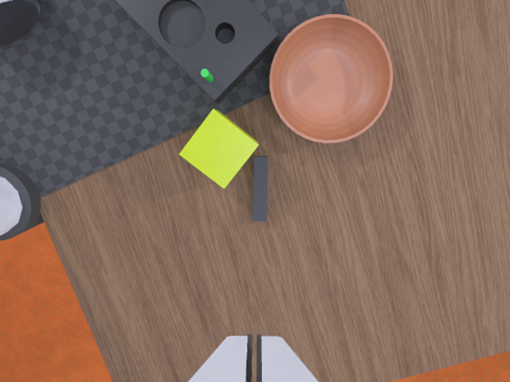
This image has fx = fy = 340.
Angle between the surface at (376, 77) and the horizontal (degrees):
46°
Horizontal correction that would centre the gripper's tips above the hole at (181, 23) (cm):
15.7 centimeters
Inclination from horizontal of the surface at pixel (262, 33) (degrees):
0°
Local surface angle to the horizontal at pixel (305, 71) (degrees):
0°
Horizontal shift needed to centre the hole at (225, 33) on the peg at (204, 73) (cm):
4.4 centimeters
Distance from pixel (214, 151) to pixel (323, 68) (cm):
15.5 centimeters
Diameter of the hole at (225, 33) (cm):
1.9 centimeters
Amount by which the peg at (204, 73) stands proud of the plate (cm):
3.8 centimeters
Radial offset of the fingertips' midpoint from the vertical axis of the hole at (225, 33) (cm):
13.7 centimeters
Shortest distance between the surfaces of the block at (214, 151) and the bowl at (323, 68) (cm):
3.6 centimeters
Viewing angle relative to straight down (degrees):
11°
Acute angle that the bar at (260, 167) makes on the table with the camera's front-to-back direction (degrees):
5°
